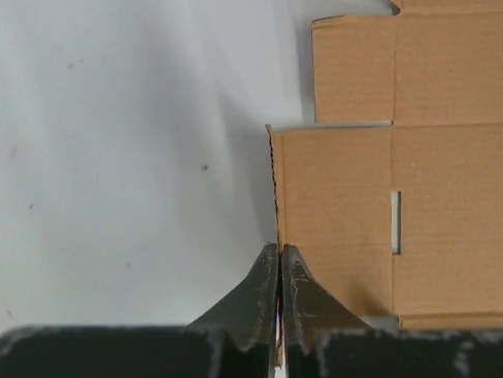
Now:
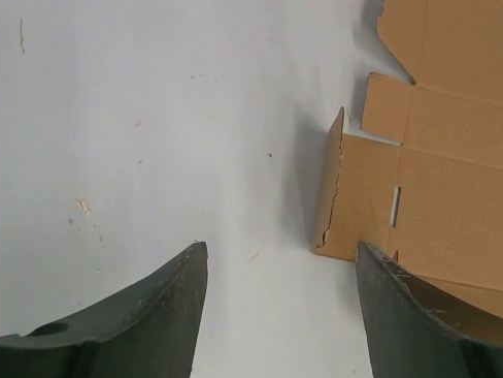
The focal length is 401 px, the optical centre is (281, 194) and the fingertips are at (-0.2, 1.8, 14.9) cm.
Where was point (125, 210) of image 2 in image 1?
[28, 273]
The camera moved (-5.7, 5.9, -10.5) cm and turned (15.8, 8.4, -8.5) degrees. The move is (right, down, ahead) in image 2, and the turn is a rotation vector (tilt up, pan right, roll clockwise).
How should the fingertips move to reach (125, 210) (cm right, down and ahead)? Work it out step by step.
In image 1: (28, 273)
Lens distortion: small
With the camera's turn undone = (28, 273) rotated by (-15.8, -8.4, 8.5) degrees = (-114, 362)
Shift in x = -114 − 125 = -239 px
Pixels from centre = -114 − 281 = -395 px
Depth = (focal length × move right − pixels from centre × move ahead) / shift = (401 × (-5.7) − (-395) × (-10.5)) / (-239) = (-2285.7 − 4147.5) / (-239) = -6433.2 / (-239) = 26.9 cm
Right of the camera = (x − centre x) × depth / focal length = (125 − 281) × 26.9 / 401 = -10.5 cm
Down from the camera = (y − centre y) × depth / focal length = (210 − 194) × 26.9 / 401 = 1.1 cm
Offset = (right, down, depth) − fingertips = (-10.5, 1.1, 26.9) − (-0.2, 1.8, 14.9) = (-10.3, -0.7, 12.0) cm
Between the fingers? no
